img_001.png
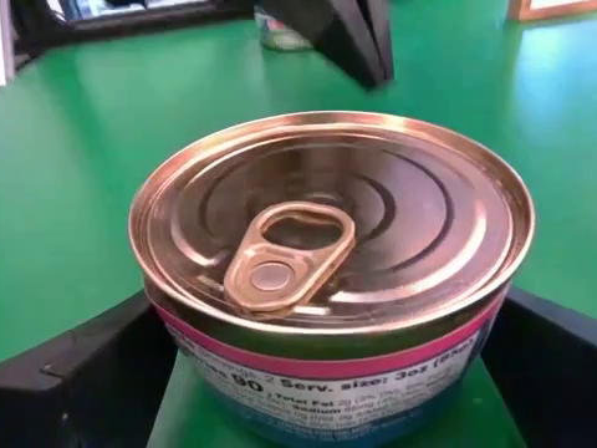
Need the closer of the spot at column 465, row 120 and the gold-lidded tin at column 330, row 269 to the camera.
the gold-lidded tin at column 330, row 269
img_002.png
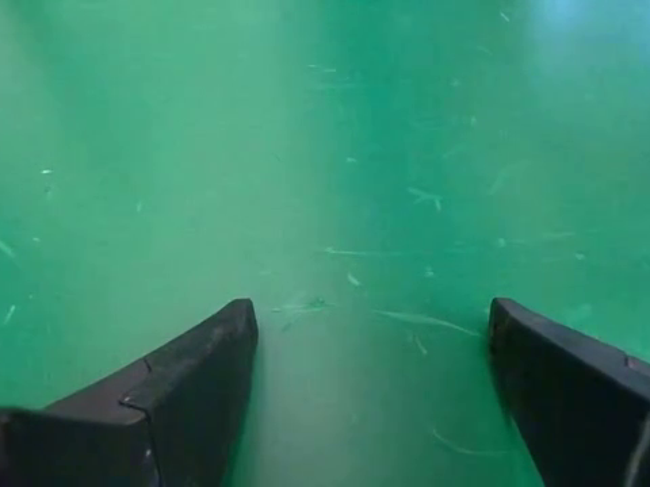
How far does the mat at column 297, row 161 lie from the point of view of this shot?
139 mm
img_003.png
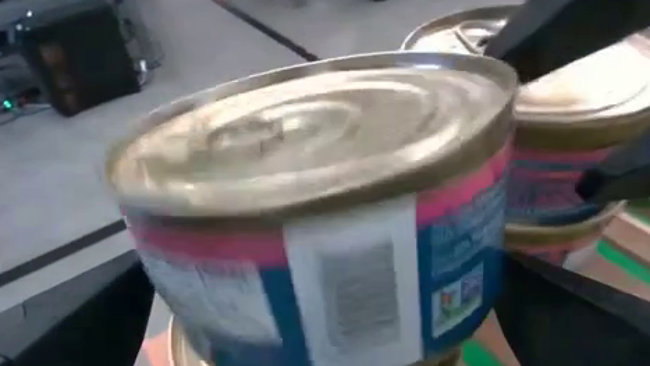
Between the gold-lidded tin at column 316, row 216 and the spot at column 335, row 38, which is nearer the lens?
the gold-lidded tin at column 316, row 216
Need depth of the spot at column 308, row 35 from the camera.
2889 mm
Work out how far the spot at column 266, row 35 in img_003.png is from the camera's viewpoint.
2946 mm
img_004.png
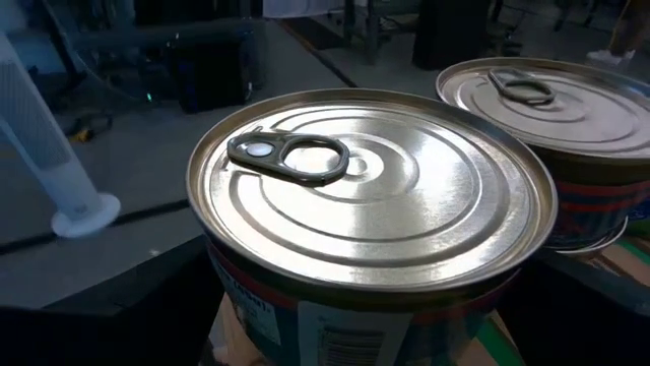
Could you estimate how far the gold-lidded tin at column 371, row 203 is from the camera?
81 mm
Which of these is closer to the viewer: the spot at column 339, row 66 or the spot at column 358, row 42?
the spot at column 339, row 66
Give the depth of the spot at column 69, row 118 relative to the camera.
2457 mm
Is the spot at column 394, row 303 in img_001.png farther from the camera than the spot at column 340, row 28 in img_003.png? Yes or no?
no
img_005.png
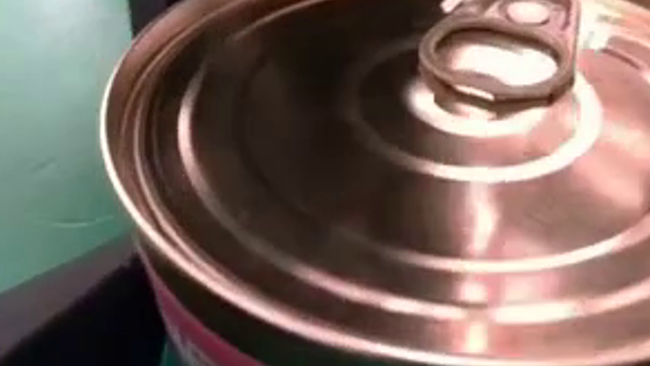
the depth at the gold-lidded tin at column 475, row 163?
82 mm
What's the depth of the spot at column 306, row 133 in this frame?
87 mm
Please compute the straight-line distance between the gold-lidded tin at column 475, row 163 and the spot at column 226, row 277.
31 mm
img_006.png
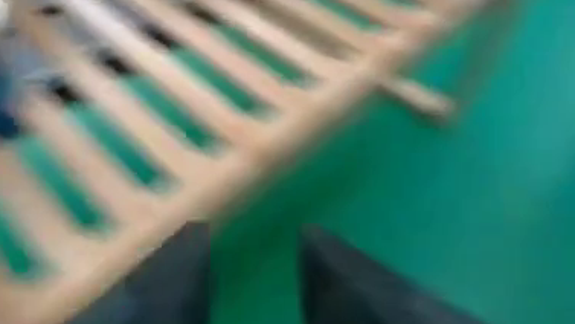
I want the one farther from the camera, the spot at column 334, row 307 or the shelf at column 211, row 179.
the shelf at column 211, row 179
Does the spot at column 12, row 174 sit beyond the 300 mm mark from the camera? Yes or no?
no
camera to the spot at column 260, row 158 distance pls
194 mm
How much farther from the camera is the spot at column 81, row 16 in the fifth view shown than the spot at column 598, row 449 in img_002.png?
121 mm
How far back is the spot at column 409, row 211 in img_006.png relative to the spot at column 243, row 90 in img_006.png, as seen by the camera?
170 mm
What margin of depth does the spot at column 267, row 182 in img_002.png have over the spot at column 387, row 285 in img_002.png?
20 mm
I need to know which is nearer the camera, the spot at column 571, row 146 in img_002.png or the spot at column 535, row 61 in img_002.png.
the spot at column 571, row 146 in img_002.png
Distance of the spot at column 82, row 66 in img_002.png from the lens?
169 mm
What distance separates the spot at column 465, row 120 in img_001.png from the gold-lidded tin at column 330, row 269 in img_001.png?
189 mm
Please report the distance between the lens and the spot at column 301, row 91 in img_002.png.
159 mm
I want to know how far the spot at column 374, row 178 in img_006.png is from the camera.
404 mm
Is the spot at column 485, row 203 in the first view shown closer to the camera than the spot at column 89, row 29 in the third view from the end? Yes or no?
yes
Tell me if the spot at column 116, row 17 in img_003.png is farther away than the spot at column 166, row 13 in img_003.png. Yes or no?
no
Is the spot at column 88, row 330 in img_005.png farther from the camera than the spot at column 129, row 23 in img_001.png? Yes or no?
no
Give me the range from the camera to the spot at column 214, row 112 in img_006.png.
204 mm
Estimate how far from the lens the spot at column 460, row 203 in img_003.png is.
77 mm
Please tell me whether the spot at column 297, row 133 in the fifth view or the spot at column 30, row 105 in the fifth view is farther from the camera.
the spot at column 30, row 105 in the fifth view
